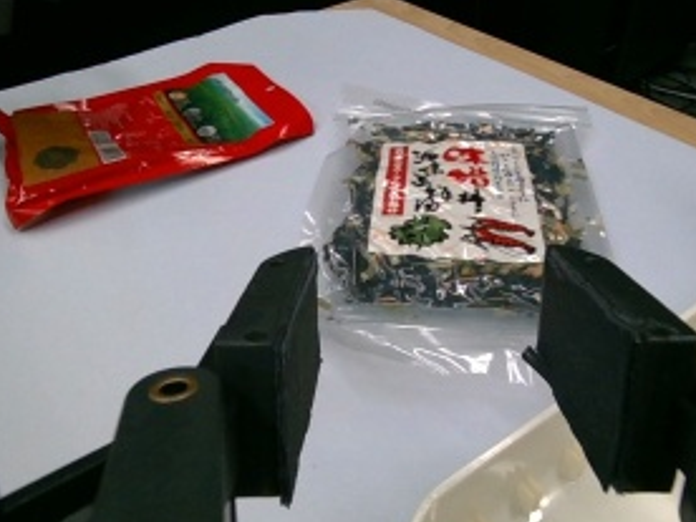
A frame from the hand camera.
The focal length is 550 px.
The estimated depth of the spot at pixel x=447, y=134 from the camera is 0.39 m.
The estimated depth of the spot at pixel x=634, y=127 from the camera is 0.41 m.
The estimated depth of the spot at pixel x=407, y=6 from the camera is 0.65 m.
